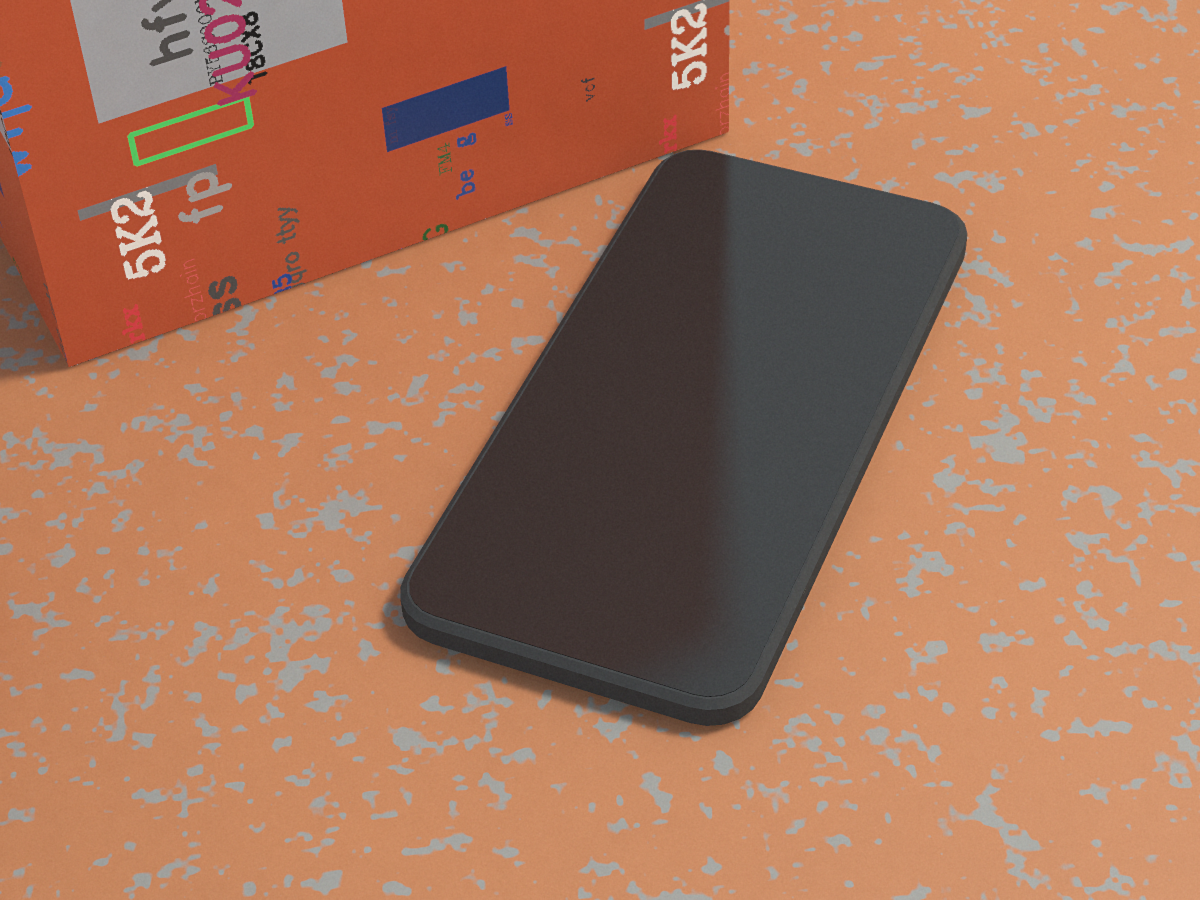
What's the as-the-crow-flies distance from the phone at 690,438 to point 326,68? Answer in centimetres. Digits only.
11.3
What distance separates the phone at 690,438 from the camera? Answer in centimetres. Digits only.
51.6
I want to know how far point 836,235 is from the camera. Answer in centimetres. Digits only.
56.0
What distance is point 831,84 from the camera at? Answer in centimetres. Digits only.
61.3
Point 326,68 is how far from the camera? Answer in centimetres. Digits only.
52.9
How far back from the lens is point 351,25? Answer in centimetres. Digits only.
52.4
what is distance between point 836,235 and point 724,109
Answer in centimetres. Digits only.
5.3
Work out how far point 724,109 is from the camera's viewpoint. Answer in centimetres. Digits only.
59.4
